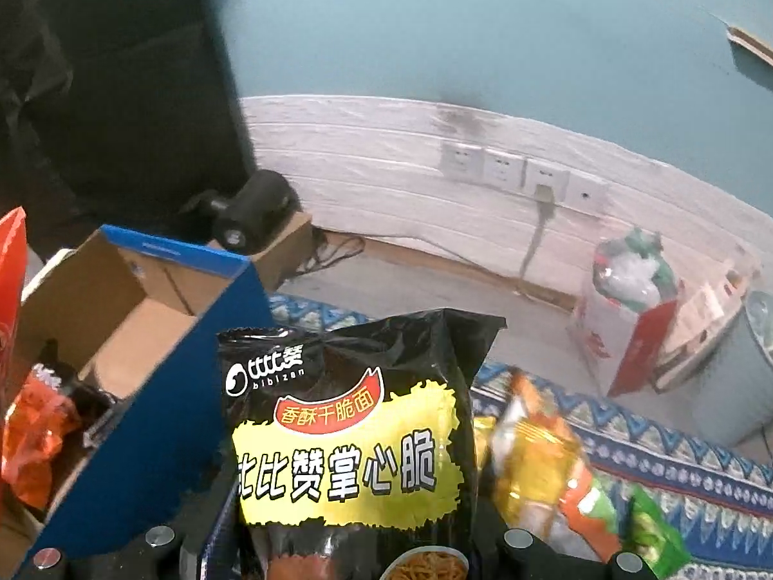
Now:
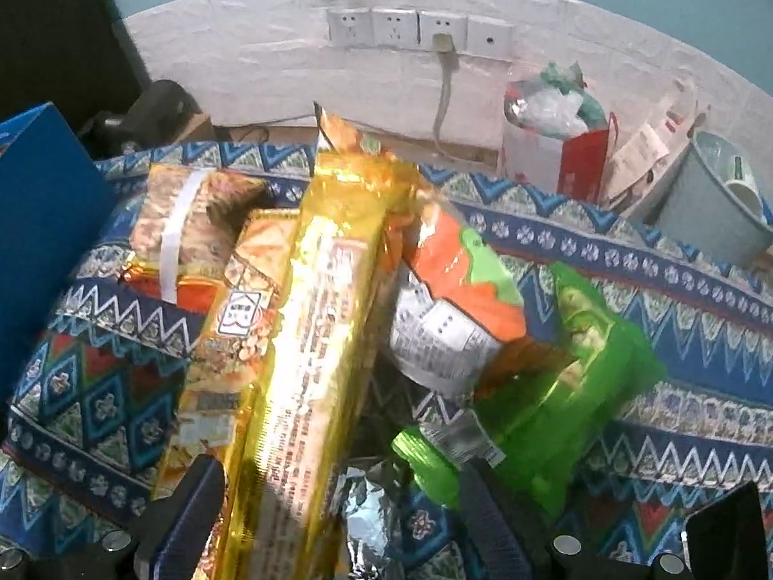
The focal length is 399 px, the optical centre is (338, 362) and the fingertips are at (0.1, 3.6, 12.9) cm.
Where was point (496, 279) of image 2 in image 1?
[607, 515]
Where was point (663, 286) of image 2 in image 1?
[701, 493]
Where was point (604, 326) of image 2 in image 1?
[659, 543]
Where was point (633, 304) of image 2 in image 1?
[678, 507]
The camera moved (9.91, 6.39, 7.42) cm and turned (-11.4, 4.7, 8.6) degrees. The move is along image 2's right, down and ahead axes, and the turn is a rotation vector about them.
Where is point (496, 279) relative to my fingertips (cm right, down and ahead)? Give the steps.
Match in image 1: (607, 515)
Lens distortion: too large to triangulate
Estimated depth: about 15.0 cm
Right of the camera: about 6.4 cm
Down from the camera: about -3.3 cm
Offset = (right, down, depth) - fingertips = (6.4, -3.3, 15.0) - (0.1, 3.6, 12.9) = (6.3, -6.9, 2.1) cm
Between the fingers? no
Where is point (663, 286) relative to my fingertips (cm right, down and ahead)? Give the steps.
Match in image 1: (701, 493)
Lens distortion: too large to triangulate
Estimated depth: about 18.0 cm
Right of the camera: about 20.0 cm
Down from the camera: about -4.6 cm
Offset = (right, down, depth) - fingertips = (20.0, -4.6, 18.0) - (0.1, 3.6, 12.9) = (19.9, -8.2, 5.1) cm
Between the fingers? no
